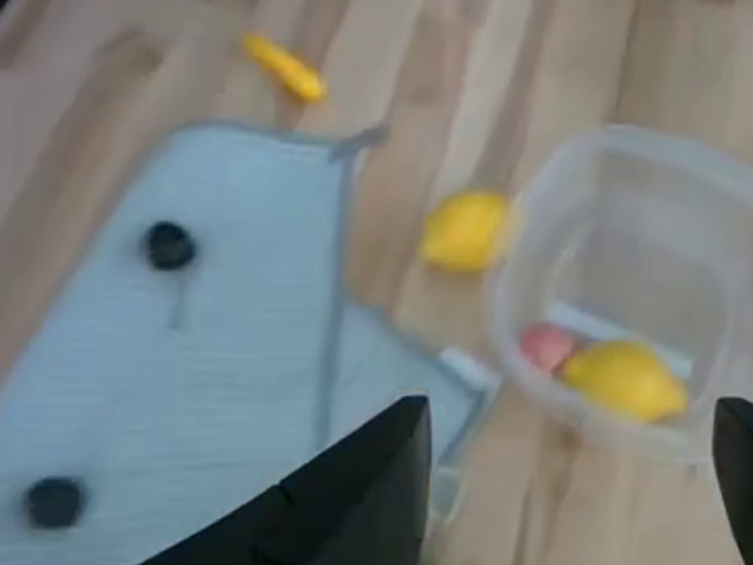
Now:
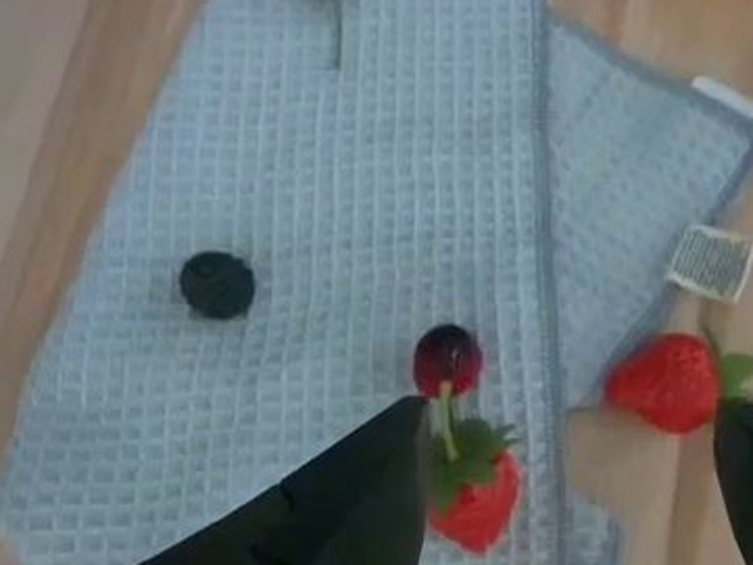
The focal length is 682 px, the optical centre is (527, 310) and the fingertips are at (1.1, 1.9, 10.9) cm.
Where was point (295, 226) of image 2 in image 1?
[126, 454]
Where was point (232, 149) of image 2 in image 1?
[84, 389]
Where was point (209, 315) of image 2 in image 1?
[46, 527]
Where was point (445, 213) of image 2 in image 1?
[244, 447]
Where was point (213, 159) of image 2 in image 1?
[68, 397]
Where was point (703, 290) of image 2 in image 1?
[430, 514]
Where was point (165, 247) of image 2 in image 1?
[19, 467]
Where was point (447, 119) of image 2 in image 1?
[255, 373]
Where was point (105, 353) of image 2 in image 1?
out of view
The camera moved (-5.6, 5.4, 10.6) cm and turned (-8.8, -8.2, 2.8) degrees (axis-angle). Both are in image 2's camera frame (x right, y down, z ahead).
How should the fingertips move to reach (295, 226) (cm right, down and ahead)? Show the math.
In image 1: (126, 454)
Lens distortion: small
Without the rotation = (126, 454) rotated by (8.8, 8.2, -2.8) degrees = (259, 356)
Shift in y = 356 - 226 = 130 px
Pixels from centre = 356 - 310 = 46 px
Depth = (focal length · move down - pixels from centre · move ahead) / shift = (682 · 5.4 - 46 · 10.6) / 130 = (3682.8 - 487.6) / 130 = 3195.2 / 130 = 24.6 cm
Right of the camera = (x - centre x) · depth / focal length = (295 - 527) · 24.6 / 682 = -8.4 cm
Down from the camera = (y - centre y) · depth / focal length = (226 - 310) · 24.6 / 682 = -3.0 cm
From the fingertips = (right, down, depth) - fingertips = (-8.4, -3.0, 24.6) - (1.1, 1.9, 10.9) = (-9.5, -4.9, 13.7) cm
Is that point where the fingertips would close? no
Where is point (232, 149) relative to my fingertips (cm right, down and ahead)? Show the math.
In image 1: (84, 389)
Lens distortion: small
Without the rotation = (84, 389) rotated by (8.8, 8.2, -2.8) degrees = (216, 299)
Shift in y = 299 - 149 = 150 px
Pixels from centre = 299 - 310 = -11 px
Depth = (focal length · move down - pixels from centre · move ahead) / shift = (682 · 5.4 - (-11) · 10.6) / 150 = (3682.8 - (-116.6)) / 150 = 3799.4 / 150 = 25.3 cm
Right of the camera = (x - centre x) · depth / focal length = (232 - 527) · 25.3 / 682 = -10.9 cm
Down from the camera = (y - centre y) · depth / focal length = (149 - 310) · 25.3 / 682 = -6.0 cm
From the fingertips = (right, down, depth) - fingertips = (-10.9, -6.0, 25.3) - (1.1, 1.9, 10.9) = (-12.0, -7.9, 14.4) cm
Is that point where the fingertips would close? no
